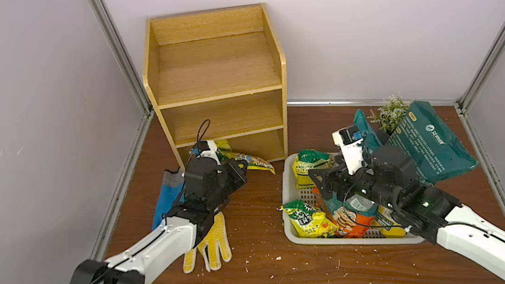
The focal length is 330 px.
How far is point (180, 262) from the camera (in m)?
0.88
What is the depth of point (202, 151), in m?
0.79
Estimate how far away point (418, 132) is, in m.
0.80
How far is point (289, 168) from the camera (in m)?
0.94
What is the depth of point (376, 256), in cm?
88.0
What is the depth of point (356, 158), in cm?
66.4
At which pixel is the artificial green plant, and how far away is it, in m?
(389, 116), 0.967 m
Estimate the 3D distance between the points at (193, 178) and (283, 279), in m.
0.38
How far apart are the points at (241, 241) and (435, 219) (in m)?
0.54
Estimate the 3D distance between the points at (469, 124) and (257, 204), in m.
0.84
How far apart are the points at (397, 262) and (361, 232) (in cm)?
12.8
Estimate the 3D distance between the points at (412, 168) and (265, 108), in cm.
52.3
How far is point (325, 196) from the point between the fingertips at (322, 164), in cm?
10.0
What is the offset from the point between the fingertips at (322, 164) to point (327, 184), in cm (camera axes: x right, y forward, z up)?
0.0, -9.8, -2.9
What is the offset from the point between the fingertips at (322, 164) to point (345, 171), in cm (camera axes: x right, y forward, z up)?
3.5, -10.0, -0.4
